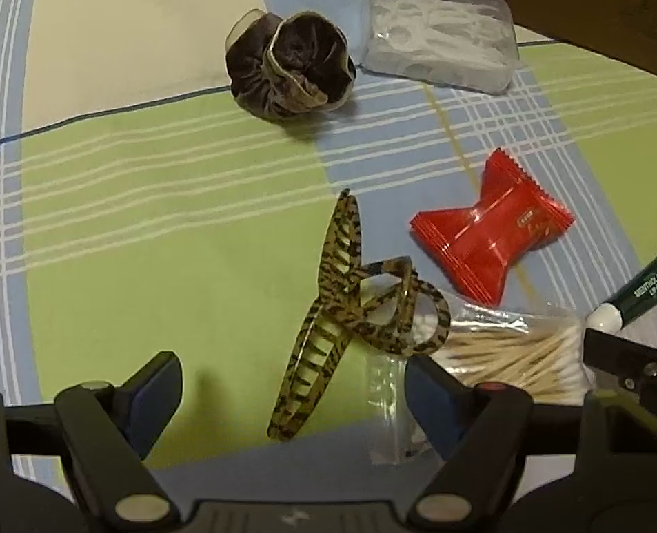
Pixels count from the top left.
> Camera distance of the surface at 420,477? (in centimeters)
~19.0 centimeters
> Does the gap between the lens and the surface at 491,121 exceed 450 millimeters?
nope
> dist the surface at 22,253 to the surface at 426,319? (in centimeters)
~17.7 centimeters
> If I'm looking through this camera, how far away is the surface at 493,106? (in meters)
~0.264 meters
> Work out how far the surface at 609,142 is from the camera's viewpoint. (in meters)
~0.267 meters
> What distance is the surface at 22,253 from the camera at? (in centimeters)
~20.3 centimeters
